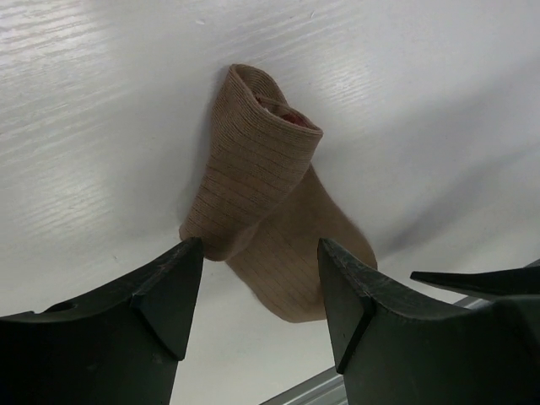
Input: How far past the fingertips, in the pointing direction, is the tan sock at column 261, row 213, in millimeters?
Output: 16
